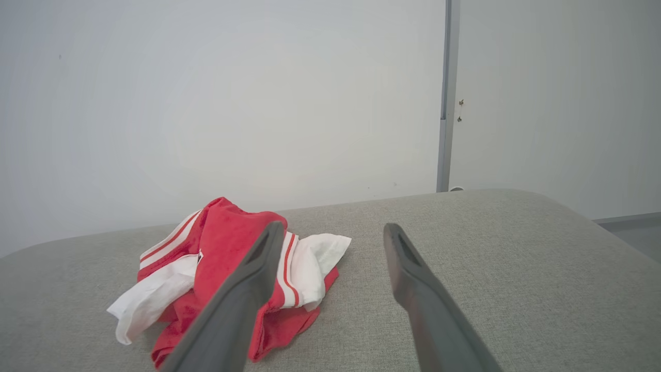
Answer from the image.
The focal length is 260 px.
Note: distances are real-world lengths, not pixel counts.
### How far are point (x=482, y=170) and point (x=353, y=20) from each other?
46.8 centimetres

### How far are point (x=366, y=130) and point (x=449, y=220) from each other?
28.1 centimetres

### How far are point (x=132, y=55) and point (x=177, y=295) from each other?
52.8 centimetres

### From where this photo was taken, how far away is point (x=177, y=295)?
22.3 centimetres

